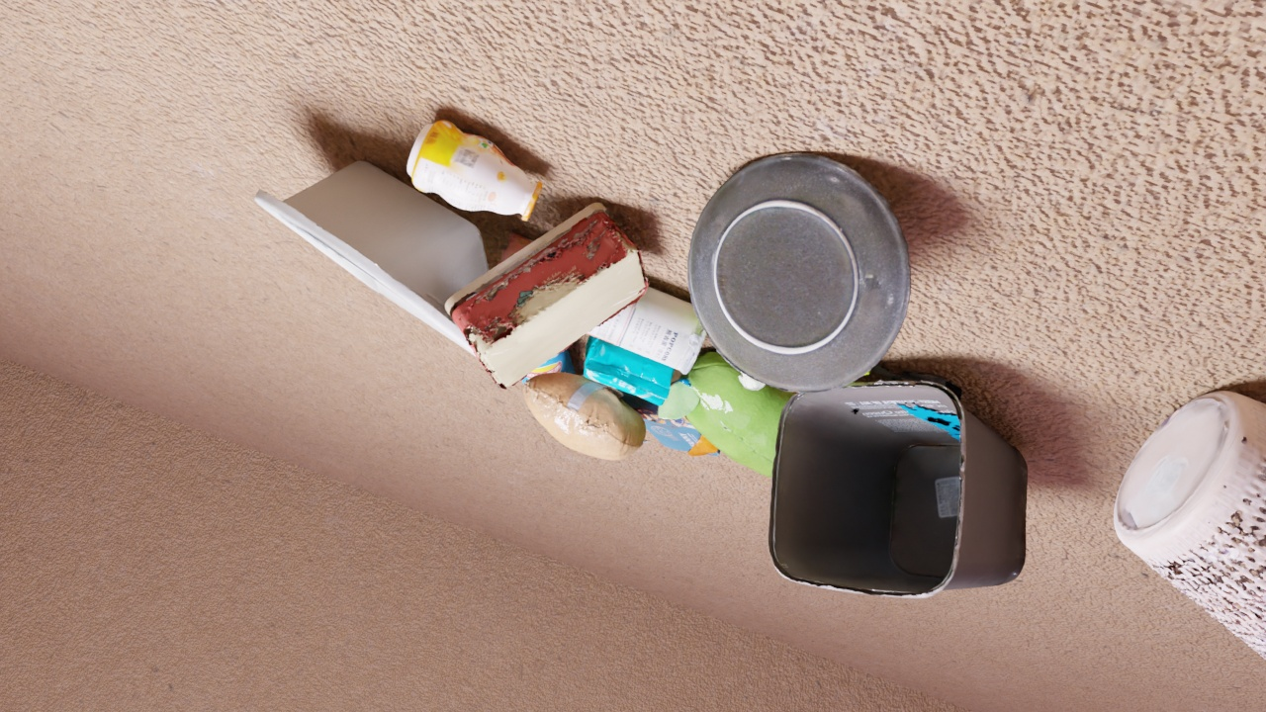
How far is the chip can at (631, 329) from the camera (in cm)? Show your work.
Edge pixels: (501, 255), (704, 341)
Actual size across the line of sight ~ 22.0 cm
Size in the image = sqrt((704 - 501)**2 + (341 - 255)**2) = 220 px
Focal length ~ 910 px
Distance from the camera = focal length * actual size / size in the image = 910 * 22.0 / 220 = 91.0 cm
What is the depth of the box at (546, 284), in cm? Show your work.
Edge pixels: (471, 348), (630, 241)
Actual size across the line of sight ~ 16.9 cm
Size in the image = sqrt((630 - 471)**2 + (348 - 241)**2) = 192 px
Distance from the camera = focal length * actual size / size in the image = 910 * 16.9 / 192 = 80.1 cm
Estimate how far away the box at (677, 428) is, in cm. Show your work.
Edge pixels: (622, 395), (719, 451)
Actual size across the line of sight ~ 14.0 cm
Size in the image = sqrt((719 - 622)**2 + (451 - 395)**2) = 112 px
Distance from the camera = focal length * actual size / size in the image = 910 * 14.0 / 112 = 113.8 cm
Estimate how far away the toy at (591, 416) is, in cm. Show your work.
Edge pixels: (522, 388), (642, 443)
Actual size across the line of sight ~ 15.2 cm
Size in the image = sqrt((642 - 522)**2 + (443 - 388)**2) = 132 px
Distance from the camera = focal length * actual size / size in the image = 910 * 15.2 / 132 = 104.8 cm
